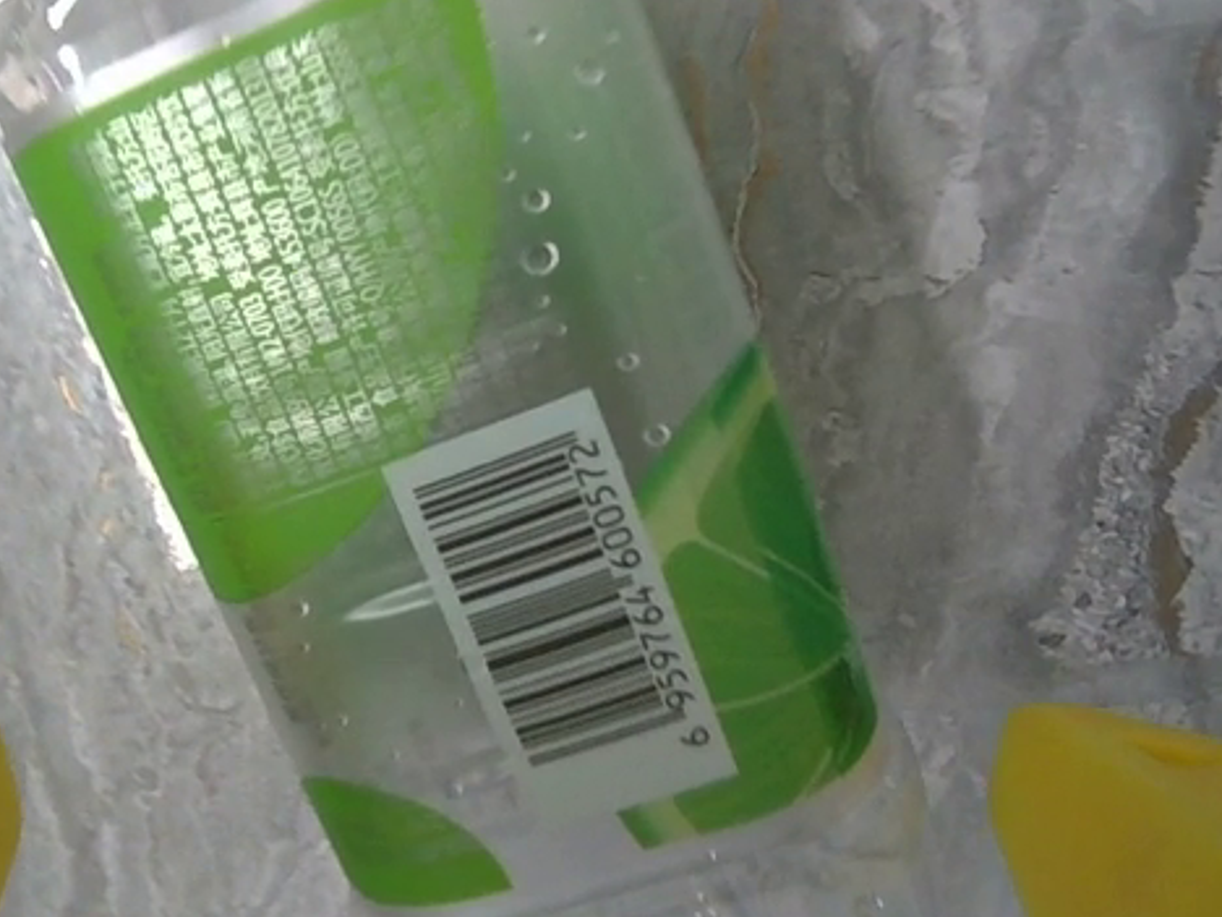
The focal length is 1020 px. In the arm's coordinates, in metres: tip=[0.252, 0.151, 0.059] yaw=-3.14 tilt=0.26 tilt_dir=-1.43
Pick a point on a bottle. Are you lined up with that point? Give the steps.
Bottle: at (309, 53)
Where the gripper would land: (500, 755)
Offset right in the image: about -0.013 m
Offset up in the image: about 0.061 m
Image right, in the arm's axes = (cos(yaw), sin(yaw)) = (cos(-3.14), sin(-3.14)) = (-1.000, -0.002)
Image up, in the arm's axes = (-sin(yaw), cos(yaw)) = (0.002, -1.000)
Move = offset right * image right + offset up * image up = -0.013 * (-1.000, -0.002) + 0.061 * (0.002, -1.000) = (0.013, -0.061) m
Goal = tip + move = (0.252, 0.151) + (0.013, -0.061) = (0.265, 0.090) m
Length of the move = sqrt(0.013^2 + (-0.061)^2) = 0.062 m
Lined up (within 0.02 m)? 0.062 >= 0.02, so no
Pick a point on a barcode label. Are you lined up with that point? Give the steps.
Barcode label: at (518, 510)
Where the gripper would land: (500, 755)
Offset right in the image: about 0.002 m
Offset up in the image: about 0.027 m
Image right, in the arm's axes = (cos(yaw), sin(yaw)) = (cos(-3.14), sin(-3.14)) = (-1.000, -0.002)
Image up, in the arm's axes = (-sin(yaw), cos(yaw)) = (0.002, -1.000)
Move = offset right * image right + offset up * image up = 0.002 * (-1.000, -0.002) + 0.027 * (0.002, -1.000) = (-0.002, -0.027) m
Goal = tip + move = (0.252, 0.151) + (-0.002, -0.027) = (0.250, 0.124) m
Length of the move = sqrt((-0.002)^2 + (-0.027)^2) = 0.027 m
Lined up (within 0.02 m)? 0.027 >= 0.02, so no
